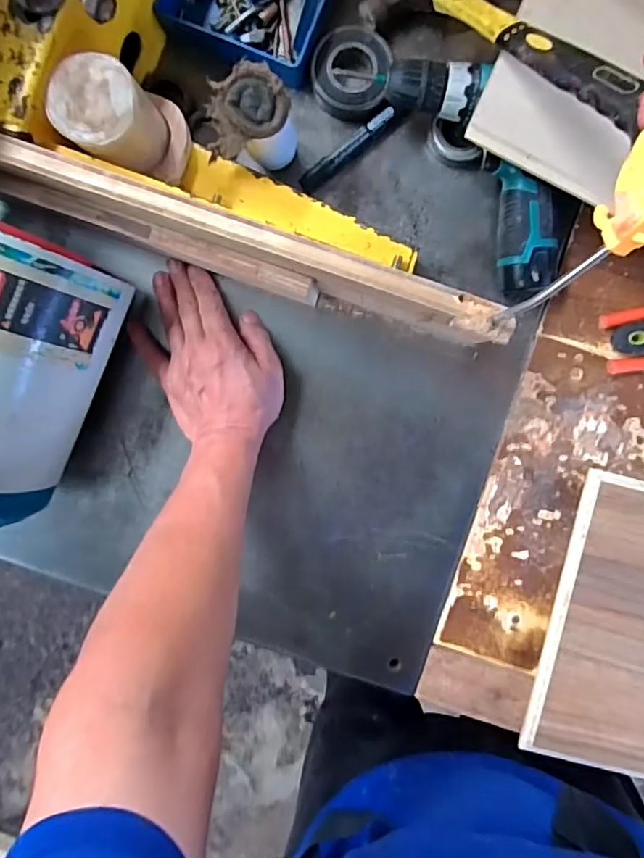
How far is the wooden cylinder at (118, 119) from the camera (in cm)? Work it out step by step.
Edges: (51, 73), (187, 163)
Physical span across the view ≈ 12.7 cm
Span in pixels = √((187 - 51)² + (163 - 73)²) = 163 px
Focal length ≈ 550 px
Depth = focal length × physical span / span in pixels = 550 × 12.7 / 163 = 42.9 cm
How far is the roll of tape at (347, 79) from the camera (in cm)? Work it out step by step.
Edges: (353, 24), (353, 122)
Physical span across the view ≈ 9.0 cm
Span in pixels = 122 - 24 = 98 px
Depth = focal length × physical span / span in pixels = 550 × 9.0 / 98 = 50.5 cm
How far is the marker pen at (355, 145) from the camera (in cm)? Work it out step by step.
Edges: (301, 189), (397, 112)
Physical span across the view ≈ 11.5 cm
Span in pixels = √((397 - 301)² + (189 - 112)²) = 123 px
Depth = focal length × physical span / span in pixels = 550 × 11.5 / 123 = 51.4 cm
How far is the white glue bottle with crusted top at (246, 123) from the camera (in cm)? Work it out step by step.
Edges: (262, 63), (262, 170)
Physical span across the view ≈ 9.2 cm
Span in pixels = 170 - 63 = 107 px
Depth = focal length × physical span / span in pixels = 550 × 9.2 / 107 = 47.3 cm
